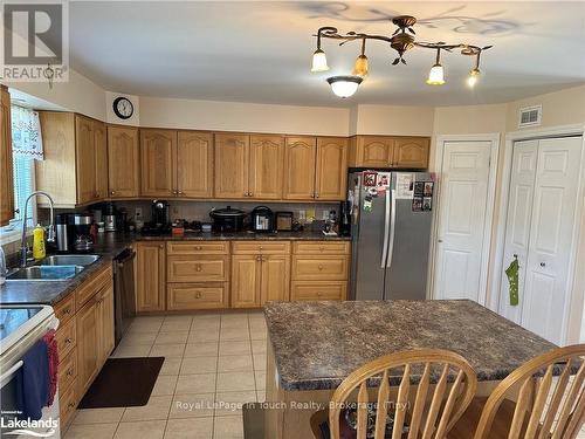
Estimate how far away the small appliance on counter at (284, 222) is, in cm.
477.3
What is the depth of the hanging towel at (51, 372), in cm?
197.8
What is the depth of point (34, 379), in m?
1.765
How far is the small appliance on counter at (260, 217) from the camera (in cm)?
464.1
